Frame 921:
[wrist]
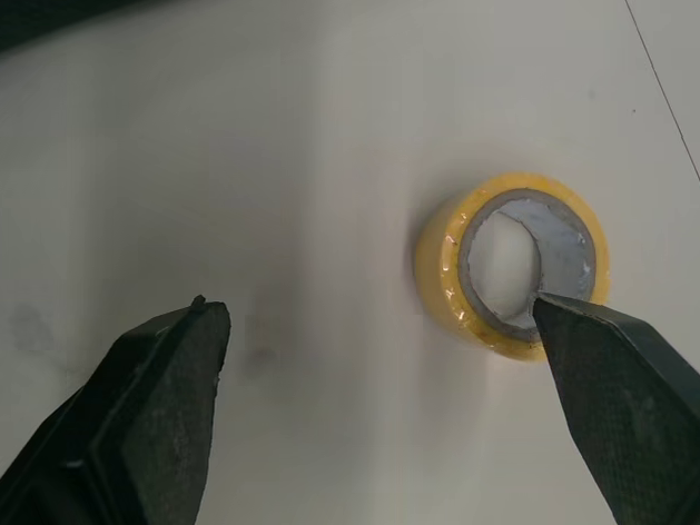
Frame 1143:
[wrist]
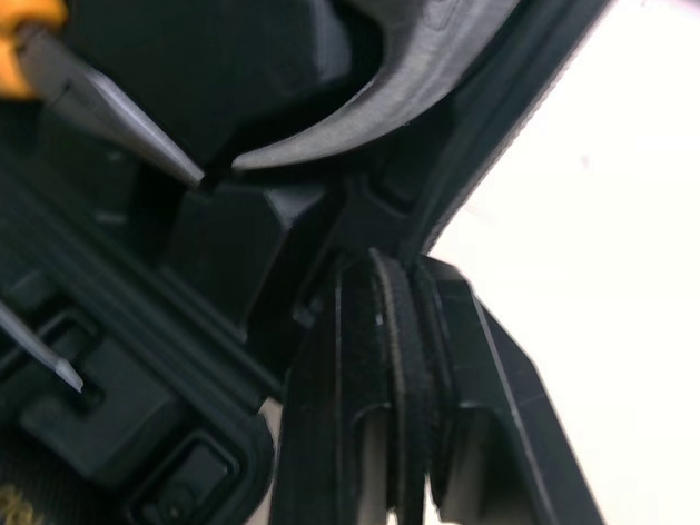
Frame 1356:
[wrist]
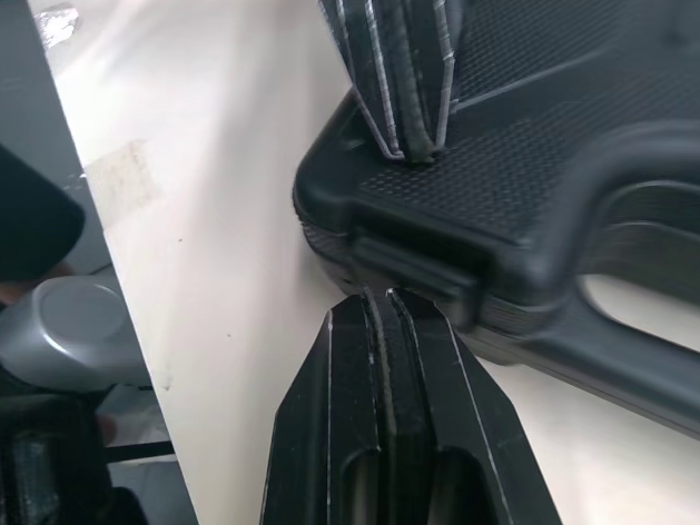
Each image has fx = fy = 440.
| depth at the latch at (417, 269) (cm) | 9.2 |
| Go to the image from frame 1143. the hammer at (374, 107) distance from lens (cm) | 7.9 |
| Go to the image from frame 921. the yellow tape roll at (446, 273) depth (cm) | 10.6 |
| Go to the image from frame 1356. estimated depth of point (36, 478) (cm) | 25.5 |
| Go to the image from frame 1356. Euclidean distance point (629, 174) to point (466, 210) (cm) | 3.6 |
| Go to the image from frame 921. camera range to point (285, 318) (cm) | 11.1 |
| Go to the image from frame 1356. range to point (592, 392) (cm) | 9.3 |
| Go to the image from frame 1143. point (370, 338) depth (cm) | 6.4 |
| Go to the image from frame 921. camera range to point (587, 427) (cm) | 7.7 |
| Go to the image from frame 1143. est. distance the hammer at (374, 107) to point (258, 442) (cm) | 10.1 |
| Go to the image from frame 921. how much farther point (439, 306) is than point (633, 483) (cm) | 4.7 |
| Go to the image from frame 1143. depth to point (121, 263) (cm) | 13.8 |
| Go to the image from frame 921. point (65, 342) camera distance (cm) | 10.0 |
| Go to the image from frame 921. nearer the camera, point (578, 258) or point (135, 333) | point (135, 333) |
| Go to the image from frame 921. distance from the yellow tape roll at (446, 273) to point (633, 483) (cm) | 5.5 |
